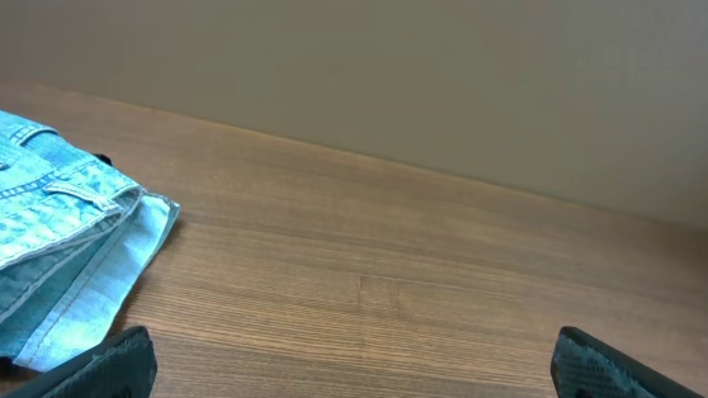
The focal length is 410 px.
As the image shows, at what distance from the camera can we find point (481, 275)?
43.7 cm

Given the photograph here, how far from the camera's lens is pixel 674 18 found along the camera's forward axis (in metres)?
0.535

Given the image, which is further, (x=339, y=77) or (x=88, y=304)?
(x=339, y=77)

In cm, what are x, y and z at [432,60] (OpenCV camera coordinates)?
(10.5, -18.7, 55.4)

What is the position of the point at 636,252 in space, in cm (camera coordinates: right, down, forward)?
(40.7, 7.8, 58.4)

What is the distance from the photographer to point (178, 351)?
272 millimetres

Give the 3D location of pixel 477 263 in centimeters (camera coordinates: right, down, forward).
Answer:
(13.7, 7.1, 45.4)

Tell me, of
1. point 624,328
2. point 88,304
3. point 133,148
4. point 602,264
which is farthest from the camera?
point 602,264

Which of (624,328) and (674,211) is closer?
(624,328)

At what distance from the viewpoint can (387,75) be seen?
0.564 m

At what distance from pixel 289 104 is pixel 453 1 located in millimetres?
253

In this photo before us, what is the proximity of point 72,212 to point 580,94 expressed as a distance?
2.036ft

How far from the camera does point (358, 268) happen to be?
0.395m

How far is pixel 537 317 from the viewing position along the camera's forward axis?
0.401 m

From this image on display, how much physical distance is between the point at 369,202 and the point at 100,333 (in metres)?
0.327

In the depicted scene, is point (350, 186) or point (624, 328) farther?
point (350, 186)

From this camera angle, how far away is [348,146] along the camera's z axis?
61.8 centimetres

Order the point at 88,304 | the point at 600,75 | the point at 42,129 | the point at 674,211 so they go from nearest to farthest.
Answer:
the point at 88,304
the point at 42,129
the point at 600,75
the point at 674,211

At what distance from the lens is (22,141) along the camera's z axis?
0.317 meters

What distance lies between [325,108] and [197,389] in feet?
1.371

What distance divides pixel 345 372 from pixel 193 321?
0.378 feet

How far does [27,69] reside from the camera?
21.32 inches

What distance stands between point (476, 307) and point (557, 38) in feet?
1.262
